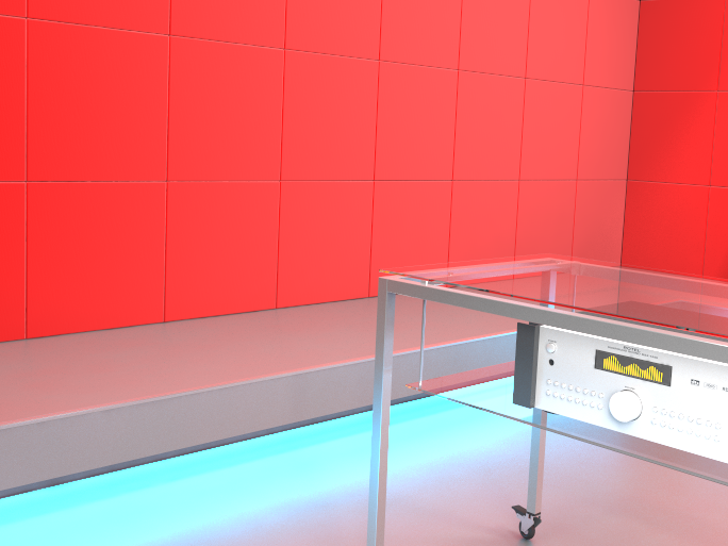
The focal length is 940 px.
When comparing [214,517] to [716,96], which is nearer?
[214,517]

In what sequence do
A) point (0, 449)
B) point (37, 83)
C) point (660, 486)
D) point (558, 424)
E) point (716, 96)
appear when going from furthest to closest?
point (716, 96)
point (37, 83)
point (660, 486)
point (0, 449)
point (558, 424)

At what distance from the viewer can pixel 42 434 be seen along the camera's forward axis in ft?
7.34

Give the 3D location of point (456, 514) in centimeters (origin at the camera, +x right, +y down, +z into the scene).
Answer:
(23, 61, 240)

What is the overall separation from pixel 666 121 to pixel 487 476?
3.10 m

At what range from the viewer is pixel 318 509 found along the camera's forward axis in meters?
2.40

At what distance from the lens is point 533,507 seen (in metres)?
2.23

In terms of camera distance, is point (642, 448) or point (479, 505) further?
point (479, 505)

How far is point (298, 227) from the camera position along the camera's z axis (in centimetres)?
372

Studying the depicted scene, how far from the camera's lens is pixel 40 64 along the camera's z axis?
9.59 feet

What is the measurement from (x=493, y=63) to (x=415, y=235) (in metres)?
0.93

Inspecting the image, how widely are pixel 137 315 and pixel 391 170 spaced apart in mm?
1306

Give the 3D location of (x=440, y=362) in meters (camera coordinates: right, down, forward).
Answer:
(0.26, 0.30, 3.19)

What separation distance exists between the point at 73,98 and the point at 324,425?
132cm

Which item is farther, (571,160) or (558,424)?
(571,160)

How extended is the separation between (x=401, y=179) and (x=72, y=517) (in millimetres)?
2216

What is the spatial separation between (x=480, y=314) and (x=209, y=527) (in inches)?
69.6

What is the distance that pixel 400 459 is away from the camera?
2795 mm

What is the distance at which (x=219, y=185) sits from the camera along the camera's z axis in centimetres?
344

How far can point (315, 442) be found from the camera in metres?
2.92

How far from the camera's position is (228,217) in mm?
3485

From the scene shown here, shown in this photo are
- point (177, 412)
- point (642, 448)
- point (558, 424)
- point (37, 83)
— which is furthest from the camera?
point (37, 83)

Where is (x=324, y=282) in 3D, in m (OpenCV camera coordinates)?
(-0.16, 0.04, 3.85)
